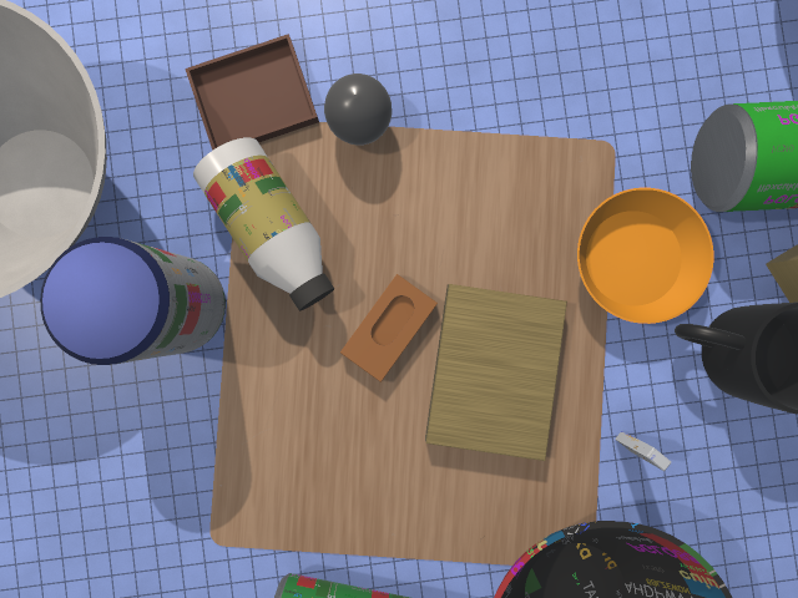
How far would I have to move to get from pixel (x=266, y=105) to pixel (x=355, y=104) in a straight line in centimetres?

8.8

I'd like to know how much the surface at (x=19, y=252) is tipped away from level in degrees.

57

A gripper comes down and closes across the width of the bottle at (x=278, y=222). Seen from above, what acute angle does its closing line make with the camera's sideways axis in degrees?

35

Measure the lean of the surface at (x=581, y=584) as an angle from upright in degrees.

90

